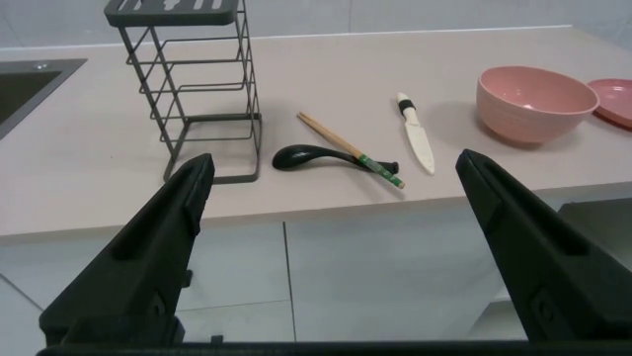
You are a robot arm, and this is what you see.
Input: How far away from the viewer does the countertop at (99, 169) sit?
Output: 42.5 centimetres.
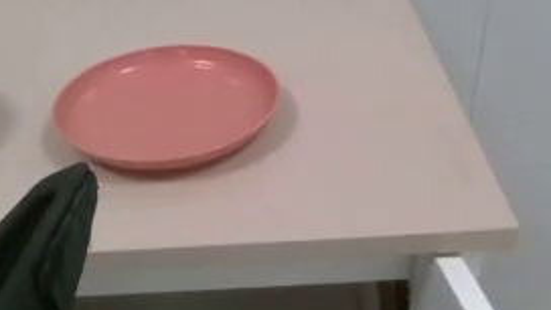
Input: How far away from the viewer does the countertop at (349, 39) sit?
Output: 61.2 centimetres.
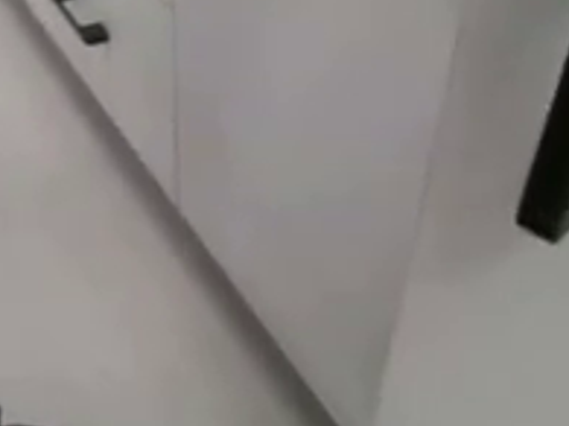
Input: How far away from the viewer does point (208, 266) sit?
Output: 95.3 centimetres.
